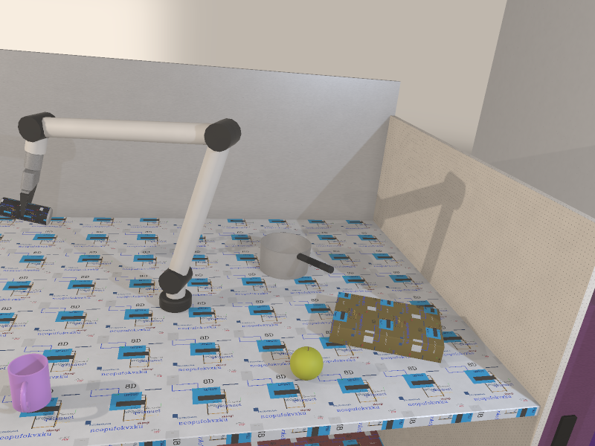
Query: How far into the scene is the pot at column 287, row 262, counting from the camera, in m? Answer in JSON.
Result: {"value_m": 1.64}
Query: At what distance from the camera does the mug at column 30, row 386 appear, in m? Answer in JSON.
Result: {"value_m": 1.02}
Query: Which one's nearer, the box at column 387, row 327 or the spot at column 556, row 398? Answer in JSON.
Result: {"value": "box at column 387, row 327"}
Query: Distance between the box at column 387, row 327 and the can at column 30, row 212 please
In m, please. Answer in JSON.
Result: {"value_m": 1.05}
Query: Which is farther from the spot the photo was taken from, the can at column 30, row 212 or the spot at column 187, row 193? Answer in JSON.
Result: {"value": "spot at column 187, row 193"}
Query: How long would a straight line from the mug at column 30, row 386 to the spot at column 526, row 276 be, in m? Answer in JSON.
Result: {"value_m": 1.15}
